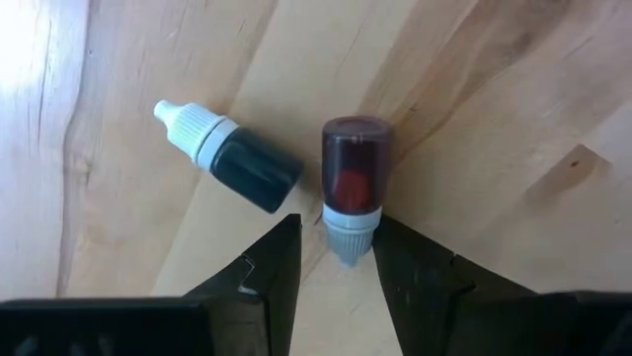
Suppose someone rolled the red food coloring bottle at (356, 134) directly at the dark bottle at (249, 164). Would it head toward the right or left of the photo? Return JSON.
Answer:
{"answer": "left"}
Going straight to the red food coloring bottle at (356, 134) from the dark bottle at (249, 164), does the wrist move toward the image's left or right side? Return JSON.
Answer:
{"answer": "right"}
